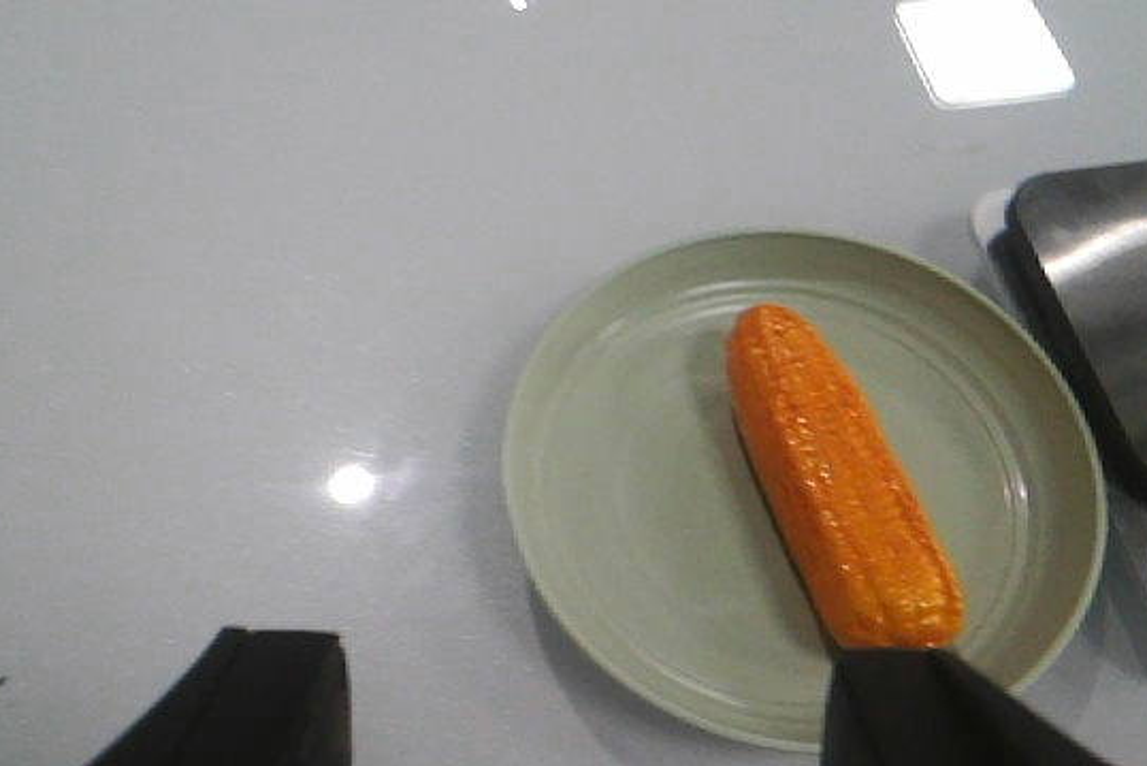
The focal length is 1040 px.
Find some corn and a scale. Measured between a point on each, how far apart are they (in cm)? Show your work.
Corn: at (866, 553), depth ≈ 31.0 cm
Scale: at (1137, 267), depth ≈ 37.9 cm
Difference in the image plane ≈ 15.0 cm
Depth difference = 37.9 − 31.0 = 6.9 cm
Total distance = √(difference in the image plane² + depth difference²) = √(15.0² + 6.9²) = 16.5 cm
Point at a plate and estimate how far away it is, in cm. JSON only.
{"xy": [649, 545], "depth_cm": 35.1}
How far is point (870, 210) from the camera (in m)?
0.44
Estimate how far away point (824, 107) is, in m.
0.47
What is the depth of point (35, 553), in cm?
35.0
